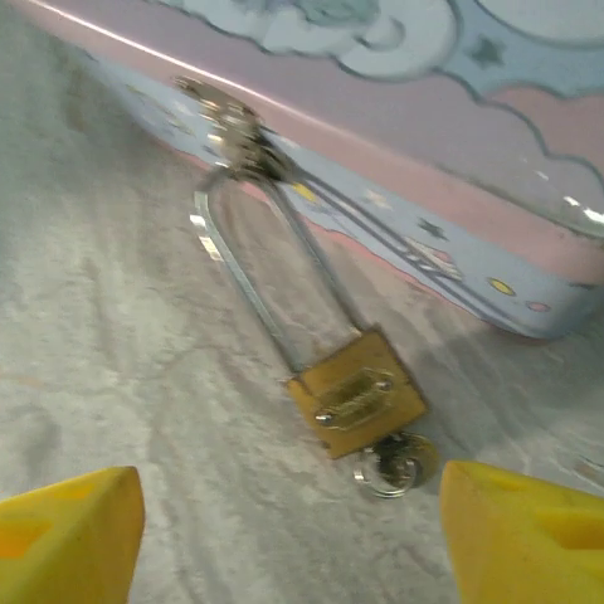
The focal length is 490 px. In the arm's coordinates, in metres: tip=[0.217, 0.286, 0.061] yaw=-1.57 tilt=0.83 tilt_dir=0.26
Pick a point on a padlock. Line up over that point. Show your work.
Padlock: pixel (359, 393)
Spot straight below the gripper: (339, 486)
Error right in the picture: about 0.010 m
Error up in the picture: about 0.022 m
Picture right, in the arm's axes = (cos(yaw), sin(yaw)) = (cos(-1.57), sin(-1.57)) = (0.001, -1.000)
Picture up, in the arm's axes = (-sin(yaw), cos(yaw)) = (1.000, 0.001)
Move = error right * picture right + error up * picture up = 0.010 * (0.001, -1.000) + 0.022 * (1.000, 0.001) = (0.022, -0.010) m
New position = tip + move = (0.217, 0.286) + (0.022, -0.010) = (0.239, 0.276) m
Distance to move = sqrt(0.022^2 + (-0.010)^2) = 0.024 m
Already lined up (within 0.02 m)? 0.024 >= 0.02, so no
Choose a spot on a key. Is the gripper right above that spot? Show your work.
Key: pixel (393, 466)
Spot straight below the gripper: (339, 486)
Error right in the picture: about 0.016 m
Error up in the picture: about 0.005 m
Picture right, in the arm's axes = (cos(yaw), sin(yaw)) = (cos(-1.57), sin(-1.57)) = (0.001, -1.000)
Picture up, in the arm's axes = (-sin(yaw), cos(yaw)) = (1.000, 0.001)
Move = error right * picture right + error up * picture up = 0.016 * (0.001, -1.000) + 0.005 * (1.000, 0.001) = (0.005, -0.016) m
New position = tip + move = (0.217, 0.286) + (0.005, -0.016) = (0.222, 0.270) m
Distance to move = sqrt(0.005^2 + (-0.016)^2) = 0.017 m
Lined up (within 0.02 m)? 0.017 < 0.02, so yes
